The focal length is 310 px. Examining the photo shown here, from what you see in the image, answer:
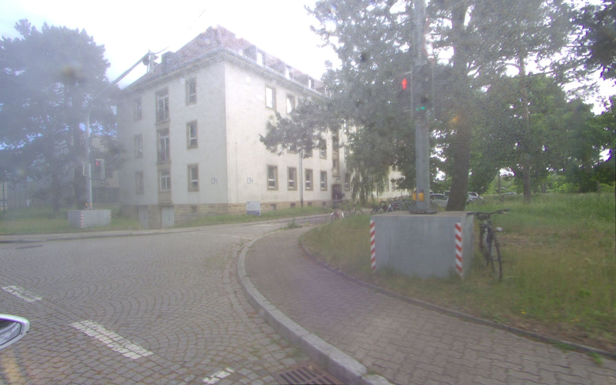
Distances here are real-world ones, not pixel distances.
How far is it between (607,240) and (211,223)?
18.3 m

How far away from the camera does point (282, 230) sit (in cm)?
1391

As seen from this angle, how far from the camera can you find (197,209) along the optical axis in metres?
26.3

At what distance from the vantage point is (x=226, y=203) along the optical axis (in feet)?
79.4

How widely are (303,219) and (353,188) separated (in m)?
19.7

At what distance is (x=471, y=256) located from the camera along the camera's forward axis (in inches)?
209

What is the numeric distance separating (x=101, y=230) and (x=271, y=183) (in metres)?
16.0

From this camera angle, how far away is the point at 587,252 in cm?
641

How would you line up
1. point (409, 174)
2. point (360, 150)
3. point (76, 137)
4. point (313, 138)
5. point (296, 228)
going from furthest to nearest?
1. point (76, 137)
2. point (360, 150)
3. point (409, 174)
4. point (296, 228)
5. point (313, 138)

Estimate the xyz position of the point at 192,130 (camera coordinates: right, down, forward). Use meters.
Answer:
(-9.88, -5.59, 27.00)

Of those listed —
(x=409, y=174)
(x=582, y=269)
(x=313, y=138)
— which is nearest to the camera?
(x=582, y=269)

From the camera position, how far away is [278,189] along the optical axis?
2898 centimetres

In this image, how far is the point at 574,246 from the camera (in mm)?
7215

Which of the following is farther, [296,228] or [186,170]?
[186,170]

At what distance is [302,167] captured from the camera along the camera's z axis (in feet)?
105

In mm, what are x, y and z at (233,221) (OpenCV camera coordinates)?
(-4700, 1410, 19821)

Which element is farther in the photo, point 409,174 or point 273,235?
point 409,174

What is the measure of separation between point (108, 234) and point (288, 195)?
17.5 meters

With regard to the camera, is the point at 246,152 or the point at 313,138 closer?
the point at 313,138

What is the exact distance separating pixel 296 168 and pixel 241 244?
2132 centimetres

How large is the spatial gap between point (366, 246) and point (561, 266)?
3.70 m

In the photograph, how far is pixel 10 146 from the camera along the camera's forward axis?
28247 mm

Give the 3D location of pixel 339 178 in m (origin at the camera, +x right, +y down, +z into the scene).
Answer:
(3.88, -2.40, 38.85)
